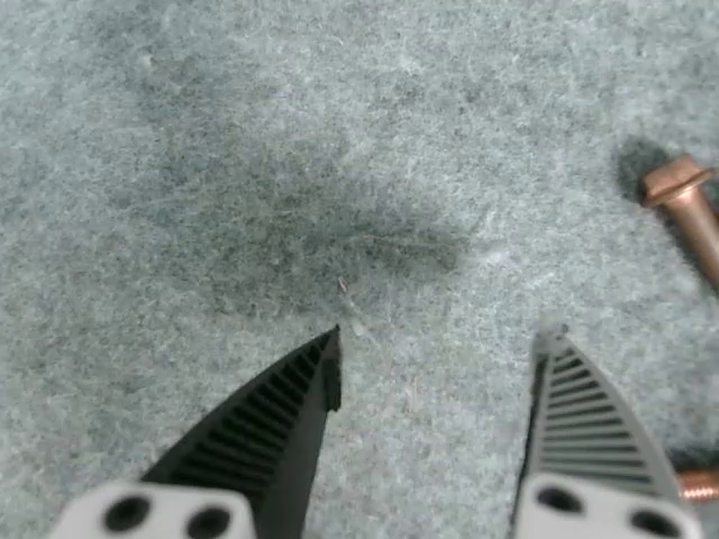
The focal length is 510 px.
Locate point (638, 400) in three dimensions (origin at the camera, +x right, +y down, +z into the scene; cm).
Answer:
(8.5, 4.0, 15.6)

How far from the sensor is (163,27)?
0.181 metres

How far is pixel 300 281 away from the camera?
16.8 cm

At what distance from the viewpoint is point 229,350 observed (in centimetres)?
16.8

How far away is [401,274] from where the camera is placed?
0.165 meters

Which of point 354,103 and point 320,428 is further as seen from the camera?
point 354,103

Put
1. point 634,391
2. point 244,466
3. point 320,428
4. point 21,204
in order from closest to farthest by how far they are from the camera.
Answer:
1. point 244,466
2. point 320,428
3. point 634,391
4. point 21,204

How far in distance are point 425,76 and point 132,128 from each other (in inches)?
4.07

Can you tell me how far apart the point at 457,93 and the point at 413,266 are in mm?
60

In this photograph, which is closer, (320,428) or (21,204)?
(320,428)

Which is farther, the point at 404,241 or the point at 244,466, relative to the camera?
the point at 404,241

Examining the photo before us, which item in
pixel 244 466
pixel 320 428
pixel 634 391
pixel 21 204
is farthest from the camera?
pixel 21 204

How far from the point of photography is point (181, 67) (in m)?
0.179

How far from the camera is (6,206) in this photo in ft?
0.590

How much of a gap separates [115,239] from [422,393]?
0.382ft

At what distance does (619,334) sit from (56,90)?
0.209 metres

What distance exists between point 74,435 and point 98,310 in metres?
0.042

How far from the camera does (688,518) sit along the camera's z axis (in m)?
0.068

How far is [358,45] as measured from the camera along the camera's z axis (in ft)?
0.572

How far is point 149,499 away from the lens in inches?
2.93

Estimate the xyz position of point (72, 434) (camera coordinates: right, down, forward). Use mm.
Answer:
(-96, 55, 170)

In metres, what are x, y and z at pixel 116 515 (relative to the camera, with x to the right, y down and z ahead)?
(-0.035, 0.036, 0.074)

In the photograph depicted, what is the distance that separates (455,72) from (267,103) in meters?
0.065
